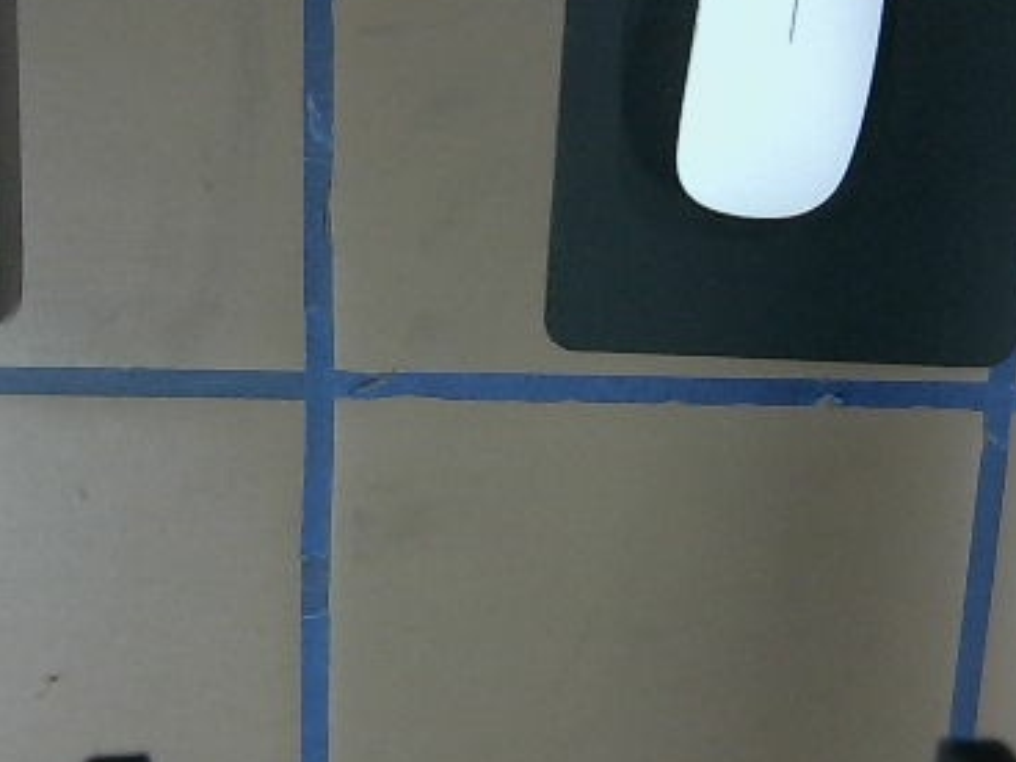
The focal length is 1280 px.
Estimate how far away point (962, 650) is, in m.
0.47
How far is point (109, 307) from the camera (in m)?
0.43
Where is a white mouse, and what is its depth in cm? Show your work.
Position in the image: (782, 56)
Edges: (696, 26), (874, 55)
Size in the image = sqrt((874 - 696)^2 + (55 - 26)^2) = 180 px
Actual size ≈ 5.7 cm
Depth = focal length * actual size / size in the image = 1280 * 5.7 / 180 = 40.5 cm
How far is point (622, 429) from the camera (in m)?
0.45
